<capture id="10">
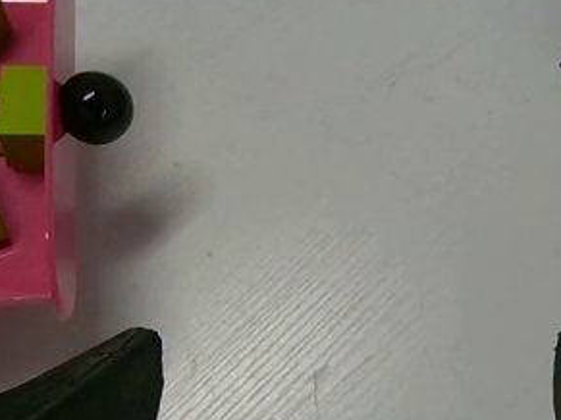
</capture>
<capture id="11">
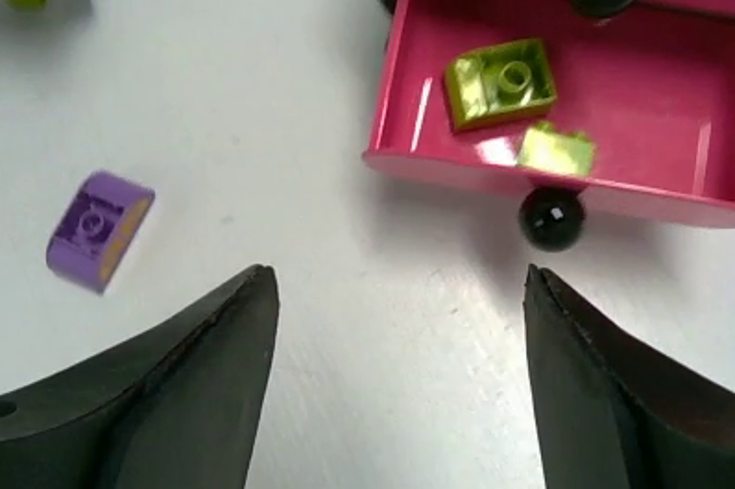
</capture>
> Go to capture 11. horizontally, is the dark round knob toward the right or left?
right
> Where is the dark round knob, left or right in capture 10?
left
